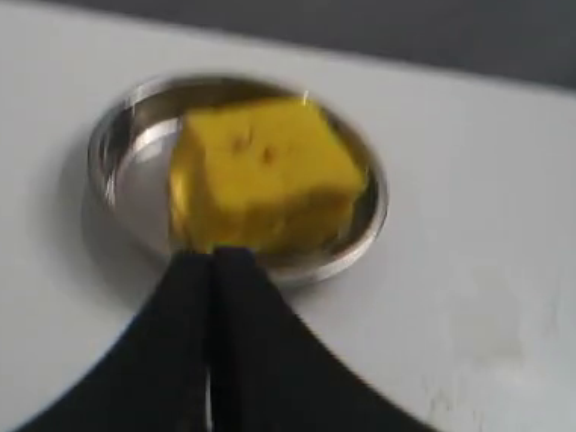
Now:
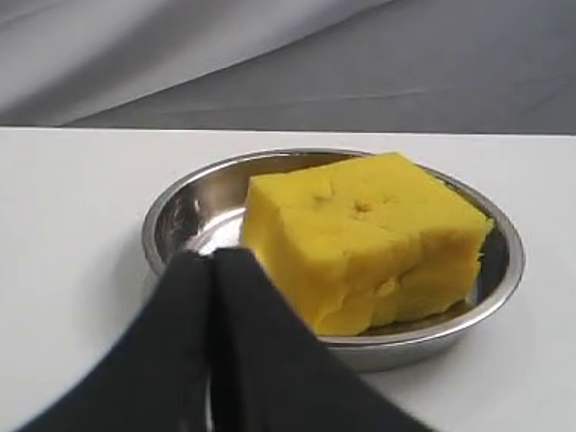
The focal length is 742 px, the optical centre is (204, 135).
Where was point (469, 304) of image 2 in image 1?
[339, 242]
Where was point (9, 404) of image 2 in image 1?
out of view
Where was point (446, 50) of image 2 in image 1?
out of view
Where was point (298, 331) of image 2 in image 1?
on the gripper
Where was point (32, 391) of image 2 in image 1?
out of view
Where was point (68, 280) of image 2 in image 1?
[20, 180]
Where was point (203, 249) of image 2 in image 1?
[136, 164]
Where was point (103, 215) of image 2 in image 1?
[52, 117]
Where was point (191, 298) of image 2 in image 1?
on the gripper
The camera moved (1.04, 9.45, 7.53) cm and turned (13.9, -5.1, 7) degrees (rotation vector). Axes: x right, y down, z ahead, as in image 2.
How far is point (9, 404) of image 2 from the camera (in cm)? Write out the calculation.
In image 1: out of view, so can't triangulate
Estimated depth ≈ 39.3 cm
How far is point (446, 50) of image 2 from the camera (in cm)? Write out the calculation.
In image 1: out of view, so can't triangulate
Estimated depth ≈ 114.0 cm
